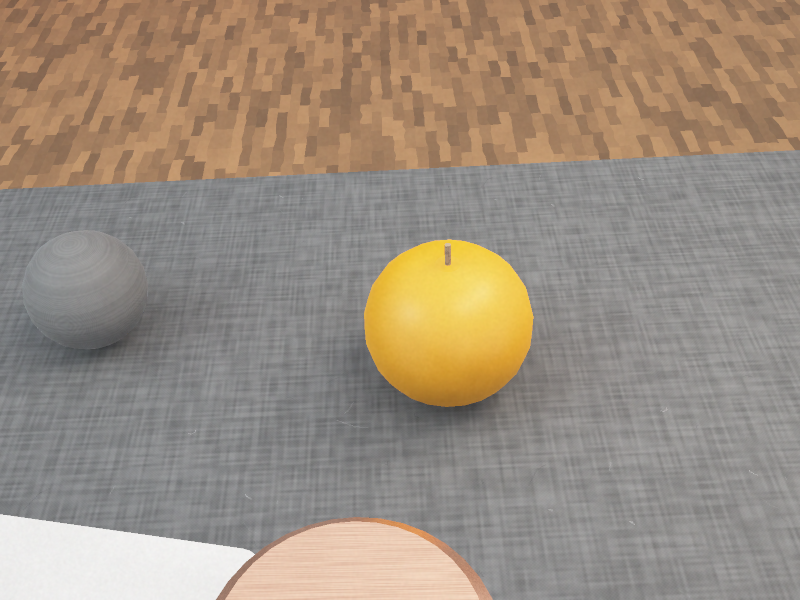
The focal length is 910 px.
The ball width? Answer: 54 millimeters
